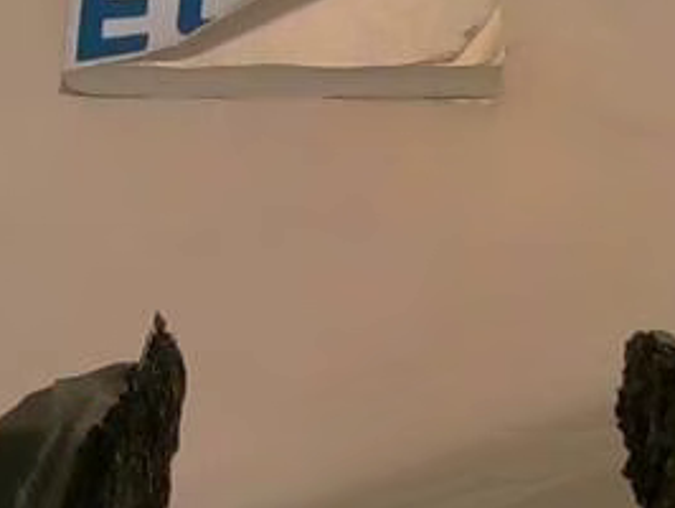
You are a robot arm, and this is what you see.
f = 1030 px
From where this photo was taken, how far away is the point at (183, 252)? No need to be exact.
0.25 m
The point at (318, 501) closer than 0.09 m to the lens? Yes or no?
no
